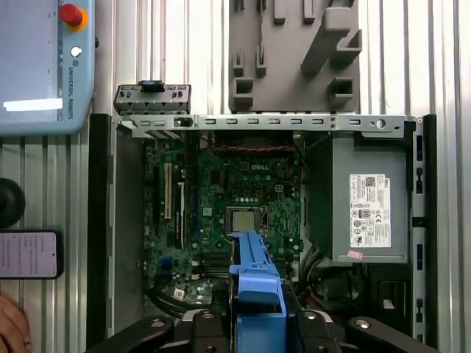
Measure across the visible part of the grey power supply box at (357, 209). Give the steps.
Actual size ≈ 12.1 cm
Endpoints: (356, 259), (359, 145)
Size in the image = √((359 - 356)² + (259 - 145)²) = 114 px
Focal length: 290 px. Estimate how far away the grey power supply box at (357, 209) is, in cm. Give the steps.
Depth = focal length · actual size / size in the image = 290 · 12.1 / 114 = 30.8 cm
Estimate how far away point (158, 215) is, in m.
0.451
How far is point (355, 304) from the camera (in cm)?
44.1
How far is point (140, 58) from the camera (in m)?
0.481
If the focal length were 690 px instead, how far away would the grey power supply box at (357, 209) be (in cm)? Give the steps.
Depth = focal length · actual size / size in the image = 690 · 12.1 / 114 = 73.2 cm
